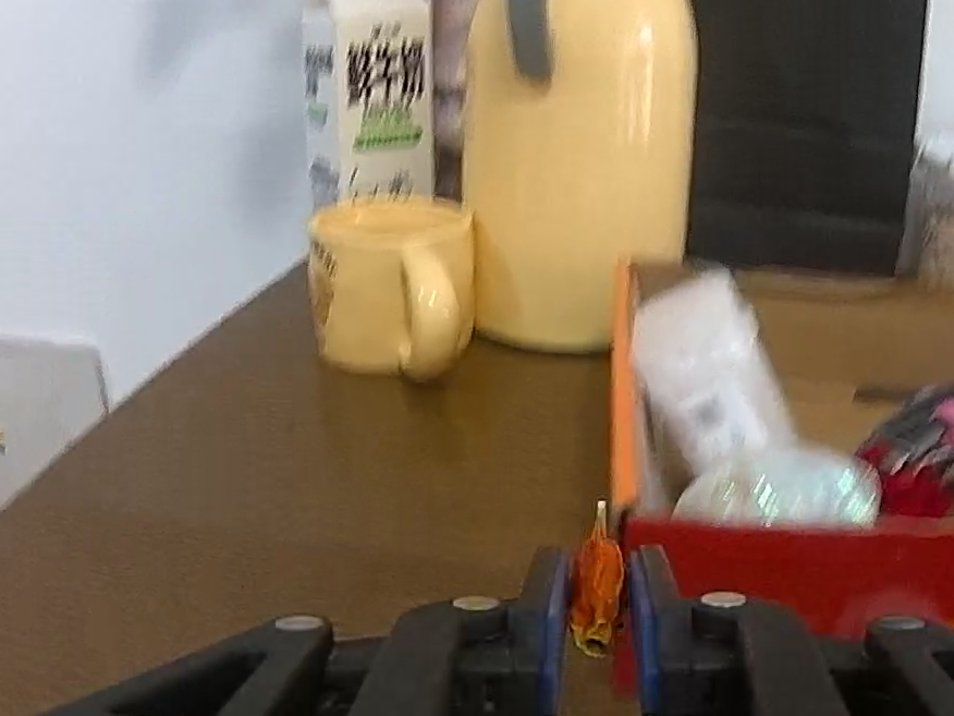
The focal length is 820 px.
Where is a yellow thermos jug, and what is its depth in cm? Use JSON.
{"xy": [585, 38], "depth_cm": 41.2}
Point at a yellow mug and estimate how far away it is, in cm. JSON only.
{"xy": [391, 265], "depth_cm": 41.5}
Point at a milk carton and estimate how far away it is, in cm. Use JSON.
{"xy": [367, 19], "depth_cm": 49.0}
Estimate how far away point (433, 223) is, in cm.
47.7
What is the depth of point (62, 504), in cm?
30.7
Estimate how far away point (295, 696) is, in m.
0.08
